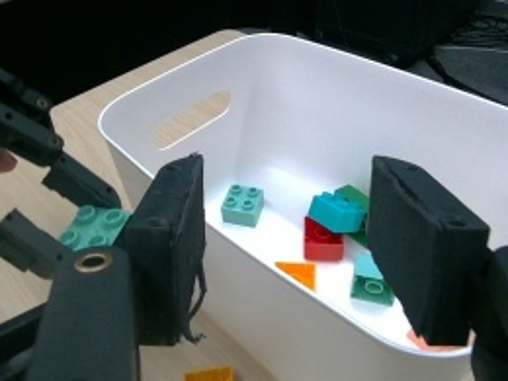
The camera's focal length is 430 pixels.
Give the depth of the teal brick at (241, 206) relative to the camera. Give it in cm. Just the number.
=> 38.0
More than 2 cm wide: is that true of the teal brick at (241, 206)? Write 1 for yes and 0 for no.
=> 1
